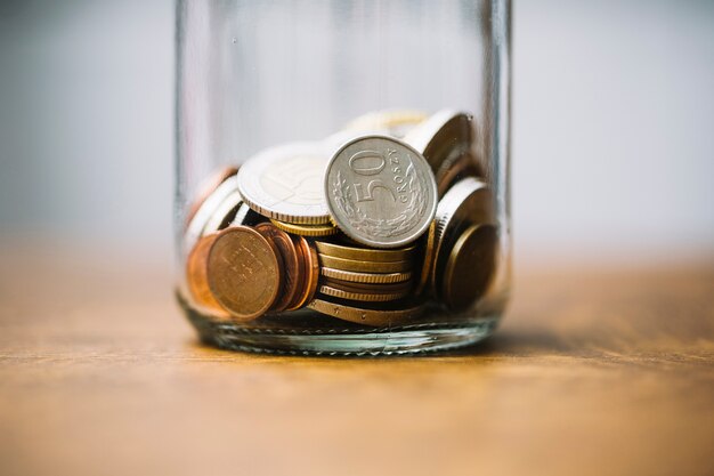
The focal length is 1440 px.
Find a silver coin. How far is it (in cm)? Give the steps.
Position in the image: (460, 219)
Opposite edges: (431, 284), (479, 180)
Span in the image = √((479 − 431)² + (284 − 180)²) = 115 px
True span ≈ 2.1 cm
Distance from the camera = focal length × true span ÷ span in the image = 1440 × 2.1 ÷ 115 = 26.3 cm
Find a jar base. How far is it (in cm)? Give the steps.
Position in the image: (343, 337)
Opposite edges: (200, 335), (489, 335)
Span in the image = 489 − 200 = 289 px
True span ≈ 5.4 cm
Distance from the camera = focal length × true span ÷ span in the image = 1440 × 5.4 ÷ 289 = 26.9 cm
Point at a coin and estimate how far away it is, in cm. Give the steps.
Position in the image: (366, 312)
Opposite edges: (308, 306), (422, 313)
Span in the image = √((422 − 308)² + (313 − 306)²) = 114 px
True span ≈ 2.1 cm
Distance from the camera = focal length × true span ÷ span in the image = 1440 × 2.1 ÷ 114 = 26.5 cm
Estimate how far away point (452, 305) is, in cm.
27.2
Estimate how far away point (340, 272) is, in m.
0.253
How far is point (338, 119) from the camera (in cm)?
28.4
